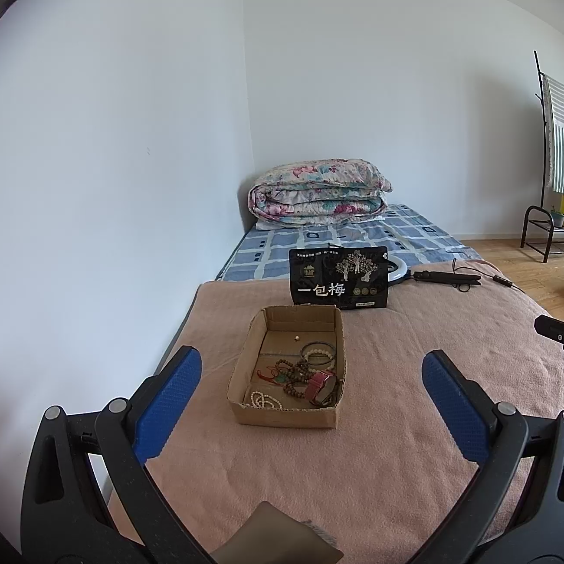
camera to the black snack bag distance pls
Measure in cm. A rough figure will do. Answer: 63 cm.
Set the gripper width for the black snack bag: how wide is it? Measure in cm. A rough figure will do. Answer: 15 cm.
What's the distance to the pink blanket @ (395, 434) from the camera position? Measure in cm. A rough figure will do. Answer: 33 cm.
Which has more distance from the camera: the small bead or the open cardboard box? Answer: The small bead.
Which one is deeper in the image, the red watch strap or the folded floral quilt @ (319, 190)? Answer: The folded floral quilt.
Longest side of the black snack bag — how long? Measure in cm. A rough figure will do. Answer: 24 cm.
